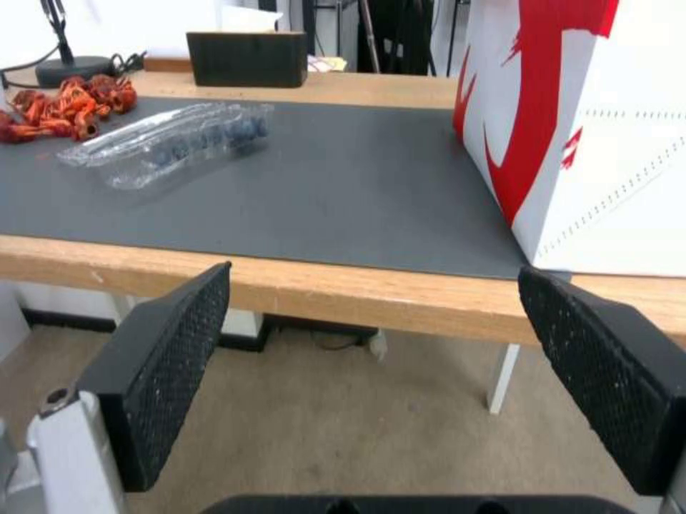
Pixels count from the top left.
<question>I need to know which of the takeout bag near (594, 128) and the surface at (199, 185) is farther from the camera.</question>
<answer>surface at (199, 185)</answer>
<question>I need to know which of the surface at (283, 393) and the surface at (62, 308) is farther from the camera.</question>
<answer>surface at (62, 308)</answer>
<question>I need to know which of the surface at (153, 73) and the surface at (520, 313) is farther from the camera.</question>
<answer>surface at (153, 73)</answer>
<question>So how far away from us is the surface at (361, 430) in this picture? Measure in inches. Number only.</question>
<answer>41.6</answer>
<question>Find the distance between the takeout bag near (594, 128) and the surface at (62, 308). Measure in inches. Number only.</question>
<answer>66.4</answer>
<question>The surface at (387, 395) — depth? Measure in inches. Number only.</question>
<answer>45.1</answer>
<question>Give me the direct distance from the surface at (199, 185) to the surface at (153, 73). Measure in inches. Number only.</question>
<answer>22.6</answer>
